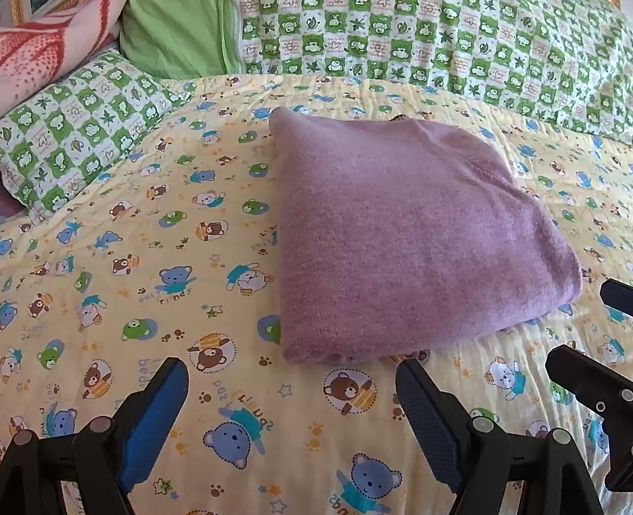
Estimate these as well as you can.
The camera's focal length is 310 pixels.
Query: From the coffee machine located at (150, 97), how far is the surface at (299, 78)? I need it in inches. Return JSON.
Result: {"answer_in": null}
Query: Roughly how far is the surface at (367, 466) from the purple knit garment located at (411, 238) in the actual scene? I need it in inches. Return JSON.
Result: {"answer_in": 5.5}
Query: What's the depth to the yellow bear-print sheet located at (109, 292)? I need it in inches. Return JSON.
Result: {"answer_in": 8.5}
